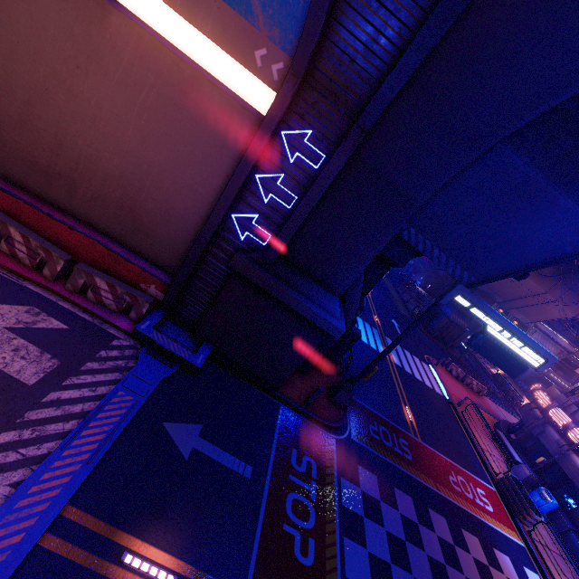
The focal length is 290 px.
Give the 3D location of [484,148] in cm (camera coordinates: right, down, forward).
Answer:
(472, -341, 702)

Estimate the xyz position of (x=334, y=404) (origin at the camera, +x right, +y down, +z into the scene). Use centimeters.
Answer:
(201, 517, 1298)

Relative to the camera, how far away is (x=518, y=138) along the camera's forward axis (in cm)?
748

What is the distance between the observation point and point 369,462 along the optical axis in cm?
1177

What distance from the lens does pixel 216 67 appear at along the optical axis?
27.8ft

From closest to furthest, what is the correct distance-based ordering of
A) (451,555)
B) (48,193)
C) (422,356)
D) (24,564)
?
(24,564) < (48,193) < (451,555) < (422,356)

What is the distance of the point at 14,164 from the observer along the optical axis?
9414 mm

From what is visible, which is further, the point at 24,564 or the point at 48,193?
the point at 48,193

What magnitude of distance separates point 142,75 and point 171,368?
8825 millimetres

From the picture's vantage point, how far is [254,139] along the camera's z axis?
818 centimetres

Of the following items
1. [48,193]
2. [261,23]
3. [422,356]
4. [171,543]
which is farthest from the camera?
[422,356]

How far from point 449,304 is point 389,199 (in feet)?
106

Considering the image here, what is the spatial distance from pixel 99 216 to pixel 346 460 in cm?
1279

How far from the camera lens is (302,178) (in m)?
8.66

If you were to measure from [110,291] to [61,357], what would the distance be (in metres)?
2.52

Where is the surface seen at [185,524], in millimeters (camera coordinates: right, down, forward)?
(-2362, 5353, 6602)

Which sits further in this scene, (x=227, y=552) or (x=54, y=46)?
(x=54, y=46)

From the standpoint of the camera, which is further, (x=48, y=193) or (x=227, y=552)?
(x=48, y=193)

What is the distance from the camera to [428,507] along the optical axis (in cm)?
1183

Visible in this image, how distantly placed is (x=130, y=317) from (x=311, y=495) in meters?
8.28

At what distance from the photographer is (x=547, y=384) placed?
44.2m

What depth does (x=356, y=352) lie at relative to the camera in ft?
62.7

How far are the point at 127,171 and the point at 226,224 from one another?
376 centimetres
